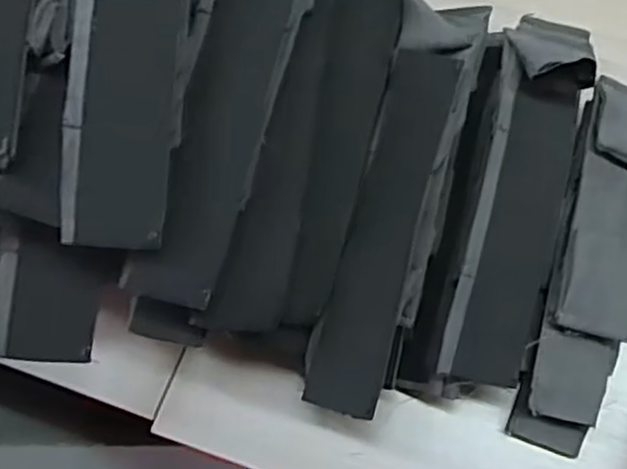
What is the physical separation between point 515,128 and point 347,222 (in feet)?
0.346

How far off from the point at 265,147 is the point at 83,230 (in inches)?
3.43

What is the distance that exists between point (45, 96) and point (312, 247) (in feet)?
0.443

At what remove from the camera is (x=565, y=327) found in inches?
14.33

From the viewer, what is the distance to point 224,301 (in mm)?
339

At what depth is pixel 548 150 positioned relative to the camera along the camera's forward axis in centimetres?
37.9

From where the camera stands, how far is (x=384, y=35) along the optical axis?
35.6 centimetres

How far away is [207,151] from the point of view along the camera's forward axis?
335 millimetres

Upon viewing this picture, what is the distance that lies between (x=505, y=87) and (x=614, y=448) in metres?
0.212

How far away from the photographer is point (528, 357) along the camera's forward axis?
373 mm

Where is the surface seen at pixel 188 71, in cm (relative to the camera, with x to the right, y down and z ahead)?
(-5.5, -7.4, 33.7)

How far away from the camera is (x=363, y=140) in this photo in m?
0.360

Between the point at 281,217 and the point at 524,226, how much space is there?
0.130 m

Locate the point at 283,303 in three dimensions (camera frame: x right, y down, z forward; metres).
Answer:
(-0.012, 0.033, 0.352)

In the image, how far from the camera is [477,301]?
36.6cm

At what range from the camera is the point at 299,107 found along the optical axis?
347 millimetres

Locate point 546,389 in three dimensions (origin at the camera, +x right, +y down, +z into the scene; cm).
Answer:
(12.7, 8.4, 36.9)
